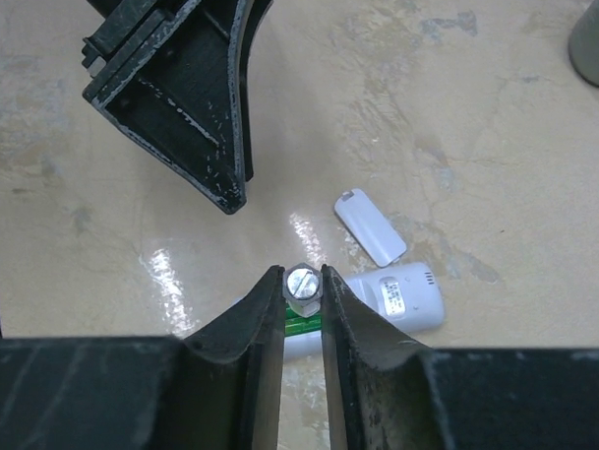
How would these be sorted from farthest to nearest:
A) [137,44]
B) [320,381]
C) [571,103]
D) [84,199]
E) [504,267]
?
[571,103] → [84,199] → [504,267] → [320,381] → [137,44]

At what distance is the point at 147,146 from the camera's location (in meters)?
0.178

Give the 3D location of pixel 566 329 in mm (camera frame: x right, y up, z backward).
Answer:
(184, -72, -261)

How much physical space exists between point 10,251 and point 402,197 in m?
0.301

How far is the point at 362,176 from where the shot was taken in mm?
307

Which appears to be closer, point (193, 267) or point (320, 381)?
point (320, 381)

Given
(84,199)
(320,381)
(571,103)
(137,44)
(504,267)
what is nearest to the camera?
(137,44)

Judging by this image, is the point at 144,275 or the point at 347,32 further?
the point at 347,32

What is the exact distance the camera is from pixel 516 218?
0.957 ft

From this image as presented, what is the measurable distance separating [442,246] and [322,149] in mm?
122

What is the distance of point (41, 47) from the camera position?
1.197ft

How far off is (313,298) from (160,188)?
22.2cm

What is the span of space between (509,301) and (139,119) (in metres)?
0.260

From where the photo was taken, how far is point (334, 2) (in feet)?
1.242

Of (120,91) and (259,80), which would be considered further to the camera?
(259,80)

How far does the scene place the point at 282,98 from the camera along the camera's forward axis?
337 mm

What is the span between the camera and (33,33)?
371mm

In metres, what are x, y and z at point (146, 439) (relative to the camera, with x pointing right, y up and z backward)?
(-0.012, -0.017, -0.030)

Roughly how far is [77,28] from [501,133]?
40.3 centimetres

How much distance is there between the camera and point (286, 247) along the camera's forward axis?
0.287m

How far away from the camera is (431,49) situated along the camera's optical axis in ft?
1.162

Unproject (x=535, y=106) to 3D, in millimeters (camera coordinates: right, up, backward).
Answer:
(204, 102, -329)
